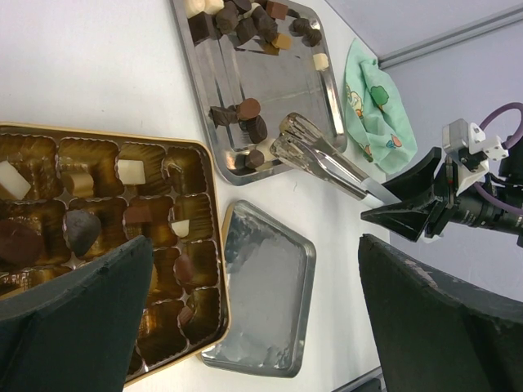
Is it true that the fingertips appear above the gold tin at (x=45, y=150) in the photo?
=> No.
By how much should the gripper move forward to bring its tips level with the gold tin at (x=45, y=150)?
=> Roughly 97 mm.
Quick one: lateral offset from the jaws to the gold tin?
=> Left: 143 mm.
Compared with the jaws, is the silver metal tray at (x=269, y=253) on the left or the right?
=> Right.
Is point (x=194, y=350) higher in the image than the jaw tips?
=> No.
